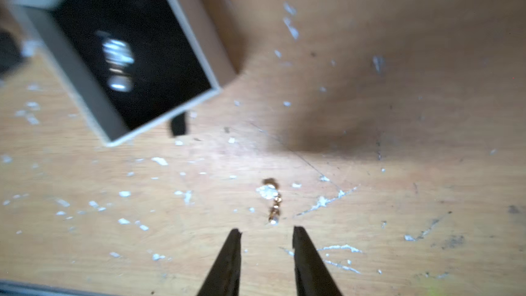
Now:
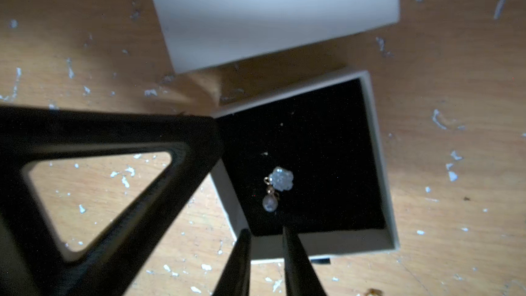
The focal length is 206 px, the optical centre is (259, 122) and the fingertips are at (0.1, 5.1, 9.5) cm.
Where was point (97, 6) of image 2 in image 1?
out of view
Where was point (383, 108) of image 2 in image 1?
out of view
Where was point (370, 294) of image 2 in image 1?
[264, 184]
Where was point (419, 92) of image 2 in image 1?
out of view
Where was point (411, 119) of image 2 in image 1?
out of view
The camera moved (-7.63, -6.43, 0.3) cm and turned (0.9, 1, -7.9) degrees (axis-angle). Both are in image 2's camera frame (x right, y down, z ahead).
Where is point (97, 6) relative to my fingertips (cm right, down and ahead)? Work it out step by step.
In image 1: out of view, so can't triangulate
Depth by eye ~ 11.6 cm
Right of the camera ~ -9.2 cm
Down from the camera ~ -6.1 cm
Offset = (right, down, depth) - fingertips = (-9.2, -6.1, 11.6) - (0.1, 5.1, 9.5) = (-9.3, -11.2, 2.1) cm
Between the fingers? no
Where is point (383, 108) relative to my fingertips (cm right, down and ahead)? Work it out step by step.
In image 1: out of view, so can't triangulate
Depth by eye ~ 10.2 cm
Right of the camera = (x - centre x) * depth / focal length = (383 - 259) * 10.2 / 206 = 6.1 cm
Down from the camera = (y - centre y) * depth / focal length = (108 - 122) * 10.2 / 206 = -0.7 cm
Offset = (right, down, depth) - fingertips = (6.1, -0.7, 10.2) - (0.1, 5.1, 9.5) = (6.0, -5.8, 0.7) cm
Between the fingers? no
